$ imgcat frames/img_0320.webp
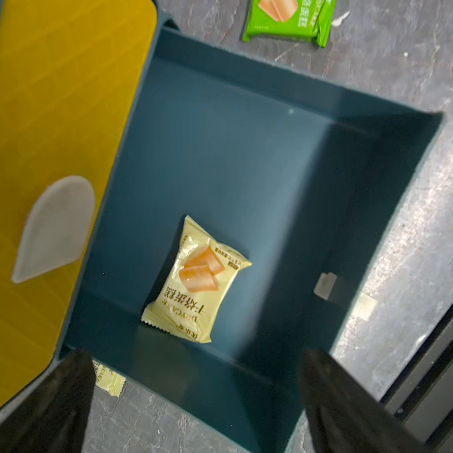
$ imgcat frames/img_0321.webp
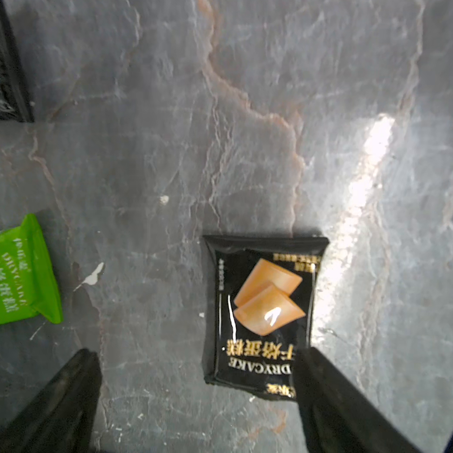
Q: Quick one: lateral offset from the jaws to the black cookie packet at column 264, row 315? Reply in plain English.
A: 3.0 cm to the right, more or less.
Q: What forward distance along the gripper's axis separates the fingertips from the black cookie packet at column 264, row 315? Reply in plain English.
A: 2.9 cm more.
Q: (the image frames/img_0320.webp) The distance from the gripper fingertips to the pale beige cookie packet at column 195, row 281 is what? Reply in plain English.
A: I'd put it at 10.5 cm.
